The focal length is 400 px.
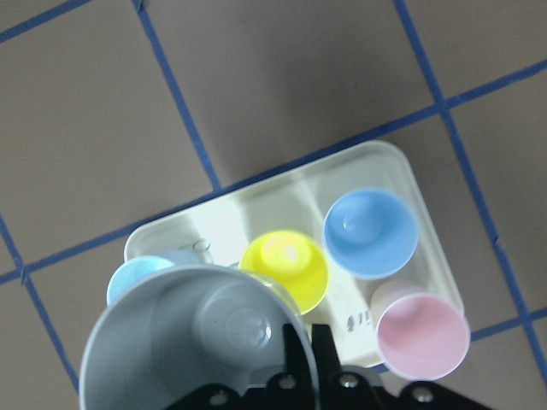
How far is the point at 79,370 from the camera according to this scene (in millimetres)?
439

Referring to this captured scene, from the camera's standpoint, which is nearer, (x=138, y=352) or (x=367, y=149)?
(x=138, y=352)

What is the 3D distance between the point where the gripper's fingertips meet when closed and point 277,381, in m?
0.049

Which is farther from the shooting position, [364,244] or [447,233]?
[447,233]

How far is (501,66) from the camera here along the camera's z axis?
15.15 inches

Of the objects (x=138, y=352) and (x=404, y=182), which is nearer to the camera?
(x=138, y=352)

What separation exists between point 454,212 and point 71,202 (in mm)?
399

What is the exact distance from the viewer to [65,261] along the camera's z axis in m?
0.428

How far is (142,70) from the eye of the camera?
405 millimetres

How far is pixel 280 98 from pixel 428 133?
15.2 cm

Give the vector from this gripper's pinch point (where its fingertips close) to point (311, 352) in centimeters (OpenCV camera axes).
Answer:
(-0.1, -1.0, -3.2)

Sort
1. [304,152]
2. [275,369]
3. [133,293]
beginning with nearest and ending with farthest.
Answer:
[133,293]
[275,369]
[304,152]

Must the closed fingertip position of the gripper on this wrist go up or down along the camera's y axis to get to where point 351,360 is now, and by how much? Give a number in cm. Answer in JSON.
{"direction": "down", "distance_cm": 10.1}

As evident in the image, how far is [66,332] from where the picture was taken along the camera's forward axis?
0.436 metres

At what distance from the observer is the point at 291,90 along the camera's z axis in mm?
398

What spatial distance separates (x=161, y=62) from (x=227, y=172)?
0.424 ft

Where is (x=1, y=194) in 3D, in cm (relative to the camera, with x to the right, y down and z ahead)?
(-29.6, -1.3, 42.5)

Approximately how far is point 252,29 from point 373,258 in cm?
25.2

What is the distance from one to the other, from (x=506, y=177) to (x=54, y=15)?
0.487 metres

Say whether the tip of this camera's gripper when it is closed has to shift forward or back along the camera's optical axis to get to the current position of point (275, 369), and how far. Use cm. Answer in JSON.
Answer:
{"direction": "forward", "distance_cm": 4.9}

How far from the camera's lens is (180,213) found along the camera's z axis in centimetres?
41.1

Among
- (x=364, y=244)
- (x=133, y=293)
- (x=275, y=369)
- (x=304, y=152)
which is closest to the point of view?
(x=133, y=293)

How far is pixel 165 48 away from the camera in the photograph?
1.318ft

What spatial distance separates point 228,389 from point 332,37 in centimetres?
36.3

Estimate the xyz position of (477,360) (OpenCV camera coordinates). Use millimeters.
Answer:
(210, 160, 413)

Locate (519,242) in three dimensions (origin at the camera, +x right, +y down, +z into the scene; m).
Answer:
(0.246, 0.036, 0.400)

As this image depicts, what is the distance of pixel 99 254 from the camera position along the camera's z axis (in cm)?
42.4
